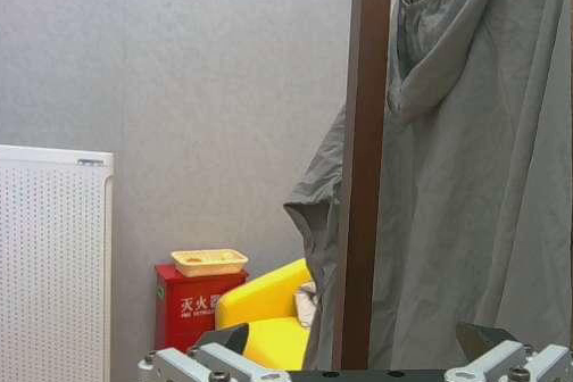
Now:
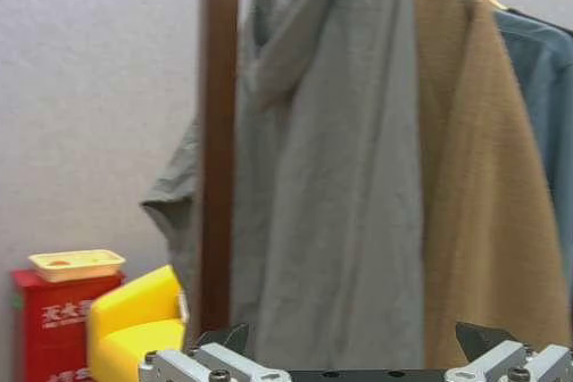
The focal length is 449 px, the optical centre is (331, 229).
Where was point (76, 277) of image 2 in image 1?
[208, 273]
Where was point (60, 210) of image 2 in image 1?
[195, 213]
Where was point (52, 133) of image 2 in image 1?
[191, 144]
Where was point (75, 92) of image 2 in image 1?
[211, 107]
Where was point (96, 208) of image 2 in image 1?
[224, 211]
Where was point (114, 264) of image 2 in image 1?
[239, 263]
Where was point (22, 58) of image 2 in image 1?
[170, 80]
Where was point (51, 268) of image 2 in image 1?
[188, 264]
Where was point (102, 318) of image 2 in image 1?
[229, 312]
